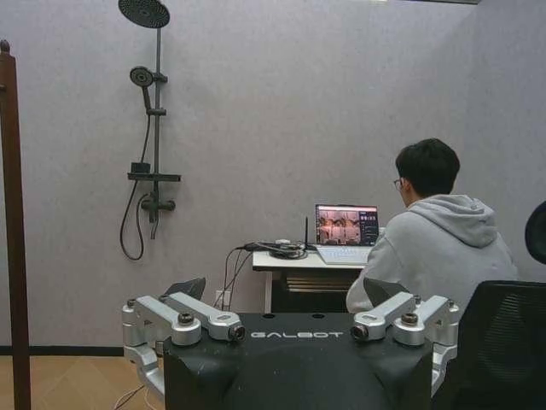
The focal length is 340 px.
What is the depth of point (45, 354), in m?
2.017
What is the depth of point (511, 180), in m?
1.628
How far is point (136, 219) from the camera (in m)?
1.955
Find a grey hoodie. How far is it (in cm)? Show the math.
Pixel: (442, 247)
Opposite edges: (369, 253), (509, 253)
Apparent span = 509 - 369 = 140 px
Real span ≈ 41.4 cm
Distance from the camera = focal length · real span / apparent span = 340 · 41.4 / 140 = 100.5 cm
